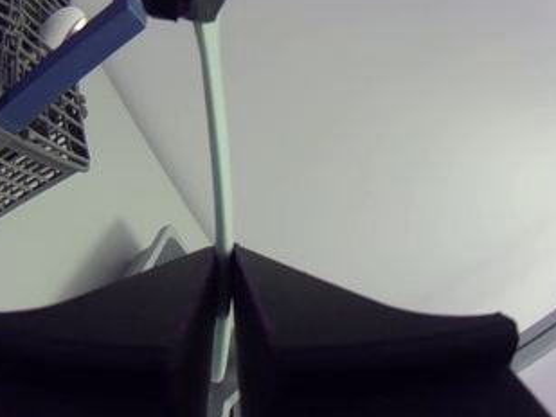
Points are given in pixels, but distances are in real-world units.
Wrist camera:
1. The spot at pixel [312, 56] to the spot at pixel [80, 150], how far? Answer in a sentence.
That's roughly 0.515 m.
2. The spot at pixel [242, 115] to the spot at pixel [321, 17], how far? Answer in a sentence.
That's roughly 0.220 m.
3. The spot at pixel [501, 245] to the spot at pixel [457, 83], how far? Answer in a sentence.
That's roughly 0.406 m.
